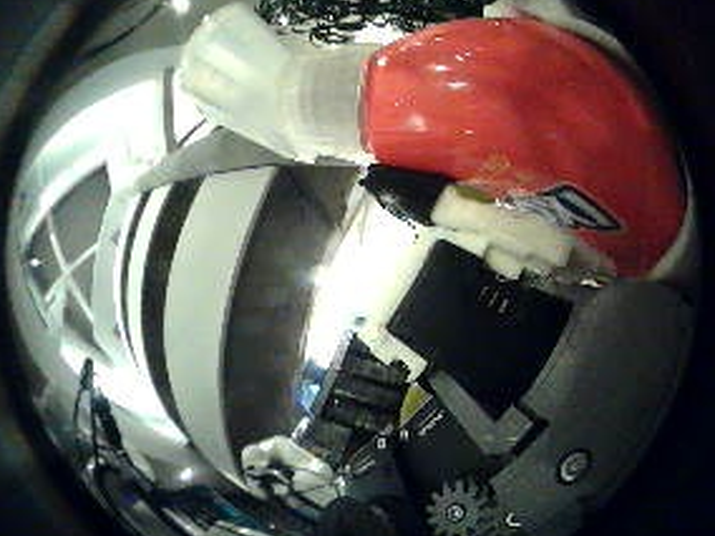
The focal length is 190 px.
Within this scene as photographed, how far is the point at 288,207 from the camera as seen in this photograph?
2122mm

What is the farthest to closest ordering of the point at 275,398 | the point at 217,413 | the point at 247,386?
1. the point at 275,398
2. the point at 247,386
3. the point at 217,413

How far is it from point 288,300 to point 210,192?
5.920 feet

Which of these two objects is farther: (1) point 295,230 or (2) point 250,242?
(1) point 295,230

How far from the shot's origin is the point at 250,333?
196.4cm

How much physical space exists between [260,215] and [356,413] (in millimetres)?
3847

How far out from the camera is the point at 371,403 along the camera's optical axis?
3314 mm

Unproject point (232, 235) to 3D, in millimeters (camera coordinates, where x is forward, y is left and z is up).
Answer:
(1706, 1254, 325)

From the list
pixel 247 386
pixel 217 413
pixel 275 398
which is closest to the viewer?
pixel 217 413

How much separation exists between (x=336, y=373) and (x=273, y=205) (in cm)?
332.0

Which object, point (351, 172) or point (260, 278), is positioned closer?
point (260, 278)

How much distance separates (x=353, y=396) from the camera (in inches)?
137.85

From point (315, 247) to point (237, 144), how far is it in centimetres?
180.3

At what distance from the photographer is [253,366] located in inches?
81.36

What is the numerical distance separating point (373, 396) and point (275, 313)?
2.698 meters

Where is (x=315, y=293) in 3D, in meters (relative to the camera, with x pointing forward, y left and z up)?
(3.315, 0.726, -0.444)

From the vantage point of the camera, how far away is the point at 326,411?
328.1 cm

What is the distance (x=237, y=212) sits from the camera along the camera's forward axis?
1753 millimetres

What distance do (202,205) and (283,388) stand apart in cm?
311.4

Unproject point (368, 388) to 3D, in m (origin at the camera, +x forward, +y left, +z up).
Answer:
(3.576, -0.240, -2.491)

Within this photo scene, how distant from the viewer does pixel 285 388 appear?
2.945 metres

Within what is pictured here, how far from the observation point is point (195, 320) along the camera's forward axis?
5.339 ft

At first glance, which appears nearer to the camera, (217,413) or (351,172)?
(217,413)
